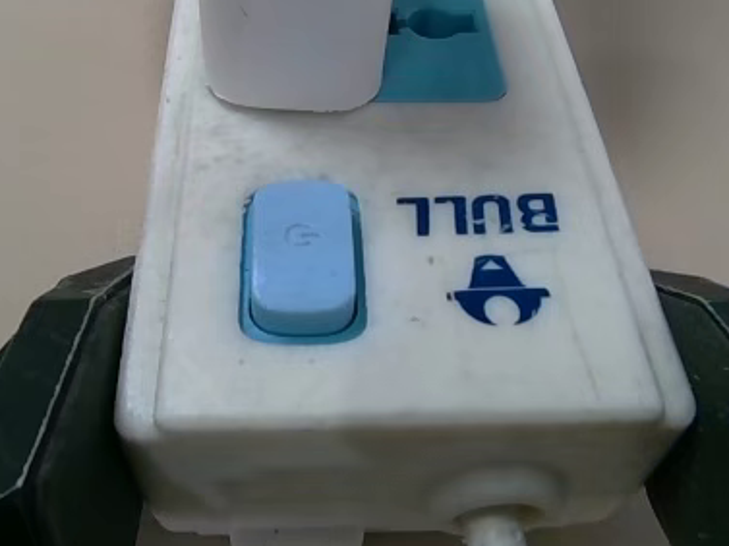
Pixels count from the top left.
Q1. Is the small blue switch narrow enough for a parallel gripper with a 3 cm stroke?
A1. Yes.

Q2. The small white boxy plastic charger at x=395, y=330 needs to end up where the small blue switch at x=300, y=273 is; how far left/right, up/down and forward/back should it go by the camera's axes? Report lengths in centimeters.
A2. Left by 1.0 cm, then up by 0.6 cm, then forward by 0.1 cm.

